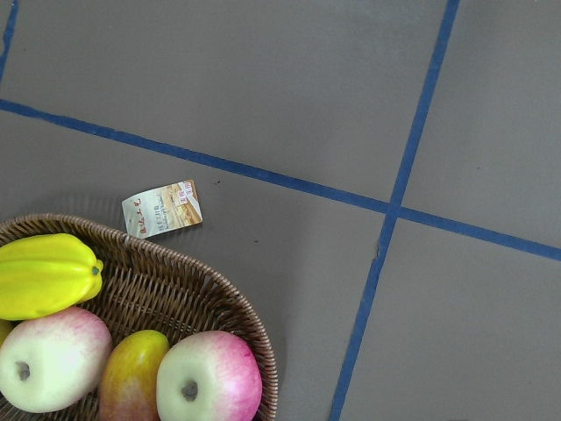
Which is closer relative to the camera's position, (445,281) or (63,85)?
(445,281)

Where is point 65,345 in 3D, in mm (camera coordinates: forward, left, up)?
(308, 164, -103)

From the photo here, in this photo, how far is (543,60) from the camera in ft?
1.118

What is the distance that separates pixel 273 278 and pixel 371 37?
23.0cm

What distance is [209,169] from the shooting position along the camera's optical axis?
371 mm

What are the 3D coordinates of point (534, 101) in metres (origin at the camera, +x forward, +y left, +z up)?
(0.342, -0.214, 0.091)

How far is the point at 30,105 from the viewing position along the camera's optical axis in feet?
1.281

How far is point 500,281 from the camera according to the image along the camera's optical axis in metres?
0.344

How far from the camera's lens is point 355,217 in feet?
1.171

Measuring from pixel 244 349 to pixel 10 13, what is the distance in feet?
1.280

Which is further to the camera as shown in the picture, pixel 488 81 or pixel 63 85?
pixel 63 85

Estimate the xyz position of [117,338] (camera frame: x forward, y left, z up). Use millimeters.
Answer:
(364, 148, -116)

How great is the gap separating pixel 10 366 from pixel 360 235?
11.57 inches

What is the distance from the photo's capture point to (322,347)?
360 mm

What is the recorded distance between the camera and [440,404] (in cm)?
34.9

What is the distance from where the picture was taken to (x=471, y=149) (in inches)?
13.66

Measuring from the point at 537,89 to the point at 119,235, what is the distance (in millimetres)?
370

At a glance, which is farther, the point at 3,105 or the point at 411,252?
the point at 3,105

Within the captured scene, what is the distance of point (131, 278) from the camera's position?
0.370 m

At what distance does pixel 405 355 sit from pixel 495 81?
0.248 meters

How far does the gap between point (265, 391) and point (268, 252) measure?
0.114 metres
